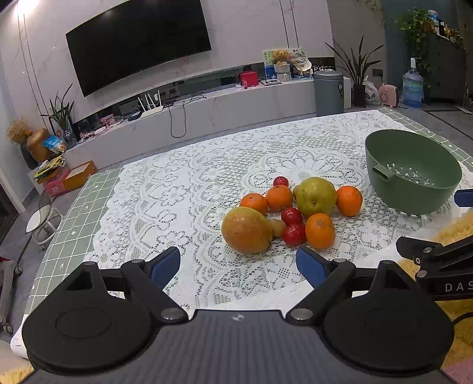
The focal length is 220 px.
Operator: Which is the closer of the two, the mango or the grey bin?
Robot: The mango, it seems.
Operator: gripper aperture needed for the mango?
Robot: Close to 2.7 in.
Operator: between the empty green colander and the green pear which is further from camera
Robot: The empty green colander, I'd say.
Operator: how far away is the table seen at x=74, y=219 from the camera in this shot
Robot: Looks like 18.2 in.
